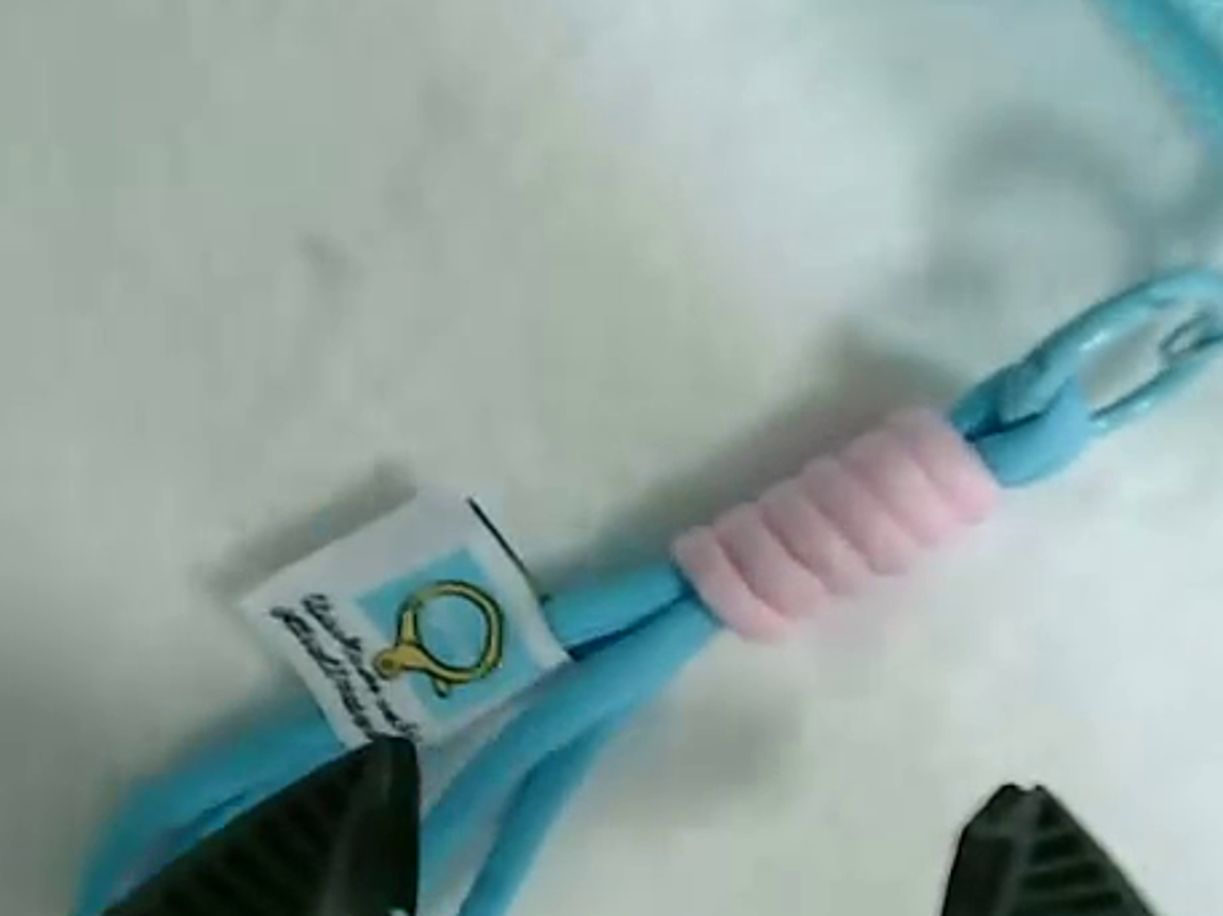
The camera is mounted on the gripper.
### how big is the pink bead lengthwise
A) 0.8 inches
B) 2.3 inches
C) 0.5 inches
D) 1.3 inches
D

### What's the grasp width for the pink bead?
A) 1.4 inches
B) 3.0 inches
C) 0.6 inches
C

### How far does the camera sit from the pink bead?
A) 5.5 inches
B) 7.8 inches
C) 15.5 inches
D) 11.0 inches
A

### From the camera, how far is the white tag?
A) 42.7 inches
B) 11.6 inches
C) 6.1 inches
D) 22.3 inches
C

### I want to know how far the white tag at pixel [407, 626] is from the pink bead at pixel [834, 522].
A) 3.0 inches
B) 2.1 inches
B

